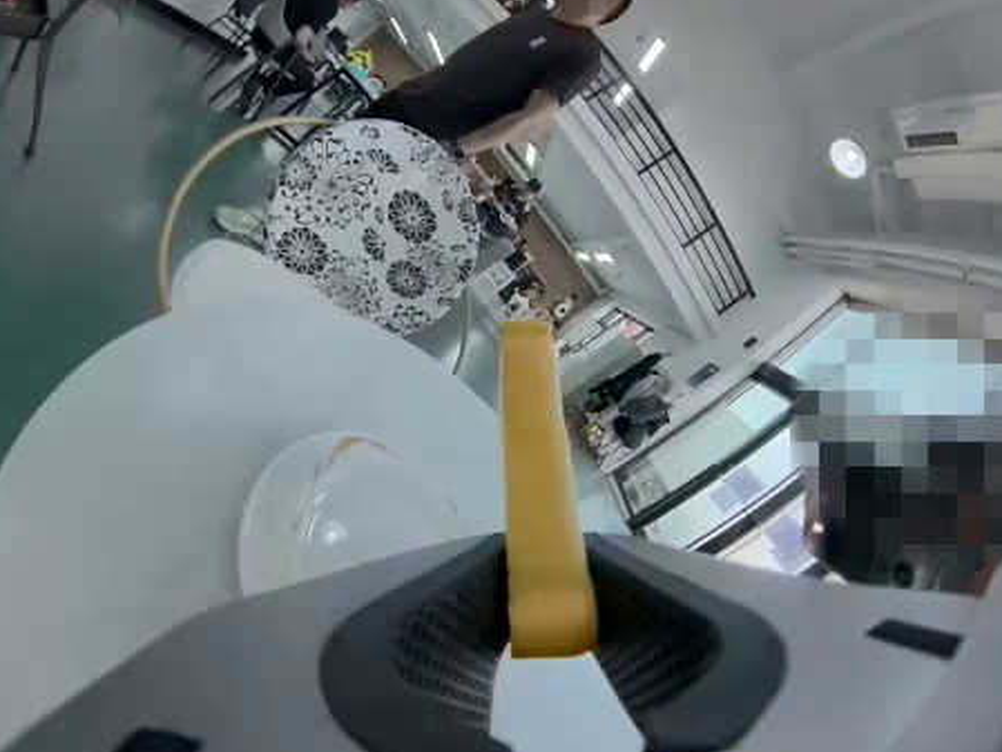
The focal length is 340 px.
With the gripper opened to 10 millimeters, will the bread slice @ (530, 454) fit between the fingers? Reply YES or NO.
NO.
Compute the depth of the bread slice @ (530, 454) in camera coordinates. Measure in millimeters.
108 millimeters.
